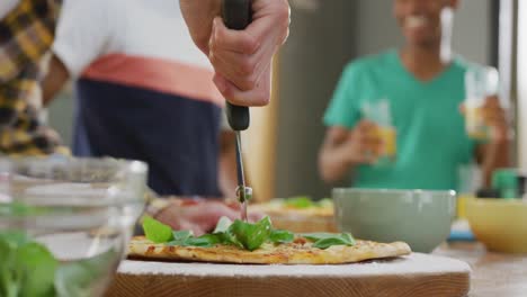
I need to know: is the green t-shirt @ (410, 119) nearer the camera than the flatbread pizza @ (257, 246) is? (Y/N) N.
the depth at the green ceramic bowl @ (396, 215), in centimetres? 132.4
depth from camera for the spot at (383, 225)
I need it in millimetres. 1329
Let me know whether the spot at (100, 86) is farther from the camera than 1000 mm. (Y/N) Y.
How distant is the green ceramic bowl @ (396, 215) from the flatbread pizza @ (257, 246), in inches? 8.7
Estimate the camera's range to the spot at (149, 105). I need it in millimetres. 1940
